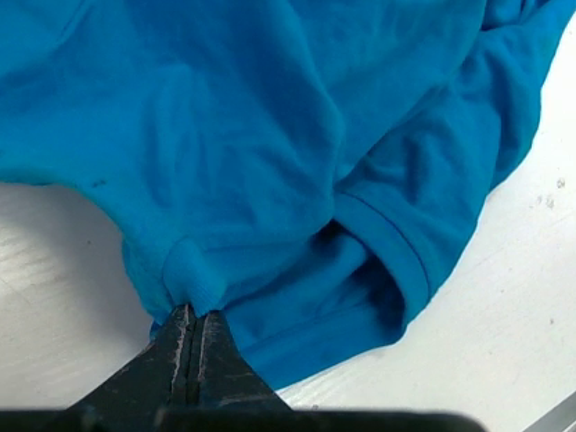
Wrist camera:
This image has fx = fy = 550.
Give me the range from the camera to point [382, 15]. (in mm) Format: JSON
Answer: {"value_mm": 215}
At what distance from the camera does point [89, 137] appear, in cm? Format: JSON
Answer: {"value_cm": 19.0}
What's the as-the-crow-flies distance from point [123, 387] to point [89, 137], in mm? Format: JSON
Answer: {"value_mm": 126}
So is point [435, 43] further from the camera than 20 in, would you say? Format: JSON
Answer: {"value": false}
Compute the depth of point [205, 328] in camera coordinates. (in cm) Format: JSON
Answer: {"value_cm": 12.5}
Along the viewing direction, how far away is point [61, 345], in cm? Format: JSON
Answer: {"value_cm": 19.6}
